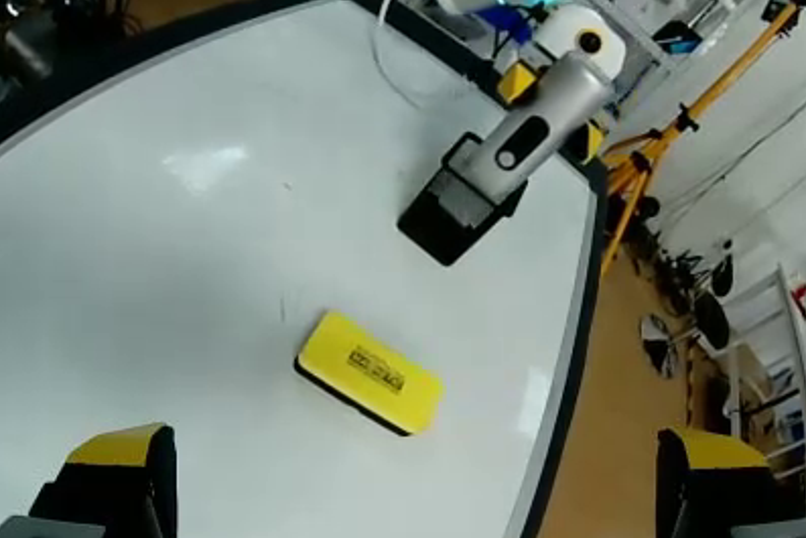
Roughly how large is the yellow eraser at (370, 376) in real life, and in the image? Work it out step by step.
Physical span ≈ 10.8 cm
Endpoints: (312, 337), (432, 417)
Apparent span = sqrt((432 - 312)^2 + (417 - 337)^2) = 144 px
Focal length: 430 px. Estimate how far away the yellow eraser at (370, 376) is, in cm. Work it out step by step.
Depth = focal length * physical span / apparent span = 430 * 10.8 / 144 = 32.2 cm
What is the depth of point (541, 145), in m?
0.317
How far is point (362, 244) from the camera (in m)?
0.401
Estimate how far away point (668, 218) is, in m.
2.434
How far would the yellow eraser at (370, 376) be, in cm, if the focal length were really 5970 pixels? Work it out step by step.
Depth = focal length * physical span / apparent span = 5970 * 10.8 / 144 = 447.8 cm
